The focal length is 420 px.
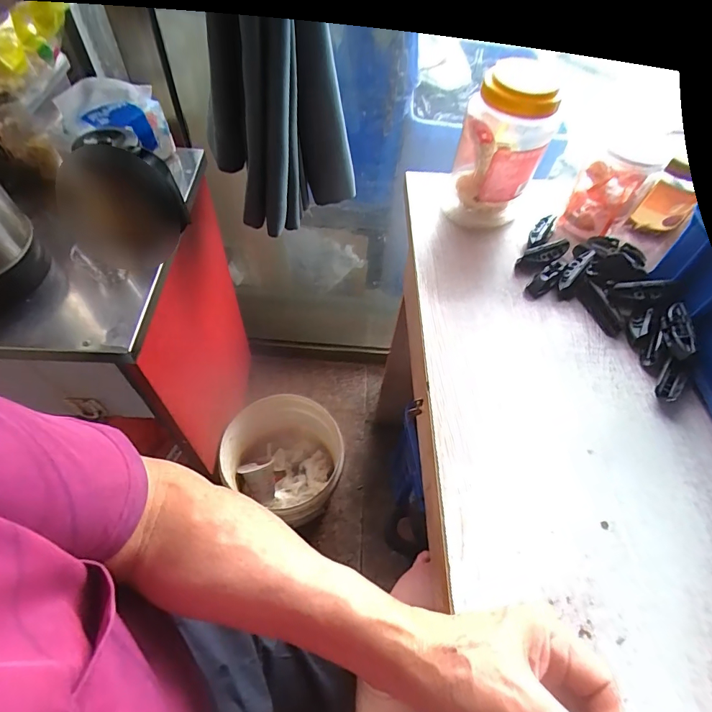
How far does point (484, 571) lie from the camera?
330 mm

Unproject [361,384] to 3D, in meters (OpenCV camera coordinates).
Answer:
(0.017, 0.089, 1.322)

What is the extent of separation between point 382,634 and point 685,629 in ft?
0.805

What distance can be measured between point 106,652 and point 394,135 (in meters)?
1.010

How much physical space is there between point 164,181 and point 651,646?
68.6cm

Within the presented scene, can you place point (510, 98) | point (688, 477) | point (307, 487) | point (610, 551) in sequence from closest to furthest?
point (610, 551), point (688, 477), point (510, 98), point (307, 487)

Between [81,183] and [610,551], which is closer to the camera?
[610,551]

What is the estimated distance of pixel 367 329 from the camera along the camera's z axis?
1.475m

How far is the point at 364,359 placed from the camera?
4.424ft

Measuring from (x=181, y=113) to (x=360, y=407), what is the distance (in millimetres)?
844

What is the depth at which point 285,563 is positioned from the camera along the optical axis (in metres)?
0.294

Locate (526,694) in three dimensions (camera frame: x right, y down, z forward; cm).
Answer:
(8.6, 17.1, 21.4)

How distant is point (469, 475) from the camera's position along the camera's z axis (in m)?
0.376

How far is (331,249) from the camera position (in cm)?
128.4

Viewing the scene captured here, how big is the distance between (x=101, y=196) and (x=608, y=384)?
2.354ft

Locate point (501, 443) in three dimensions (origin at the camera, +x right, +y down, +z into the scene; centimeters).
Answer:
(13.7, 8.2, 39.7)

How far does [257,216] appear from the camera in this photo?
0.659m

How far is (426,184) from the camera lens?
587 mm

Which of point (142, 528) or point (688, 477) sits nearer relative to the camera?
point (142, 528)

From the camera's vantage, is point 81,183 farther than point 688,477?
Yes

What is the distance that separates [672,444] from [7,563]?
50.7 cm

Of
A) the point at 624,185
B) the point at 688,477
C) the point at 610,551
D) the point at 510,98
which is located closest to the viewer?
the point at 610,551

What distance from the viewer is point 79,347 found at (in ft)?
1.636
